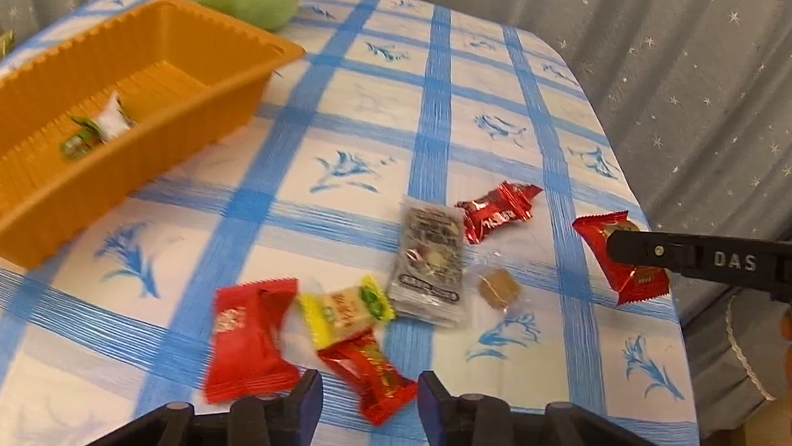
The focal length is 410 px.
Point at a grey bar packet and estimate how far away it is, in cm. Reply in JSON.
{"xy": [430, 261], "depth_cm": 23.2}
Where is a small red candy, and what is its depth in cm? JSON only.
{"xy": [370, 379], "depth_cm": 19.1}
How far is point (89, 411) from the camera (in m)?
0.166
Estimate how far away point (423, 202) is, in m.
0.265
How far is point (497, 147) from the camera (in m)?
0.345
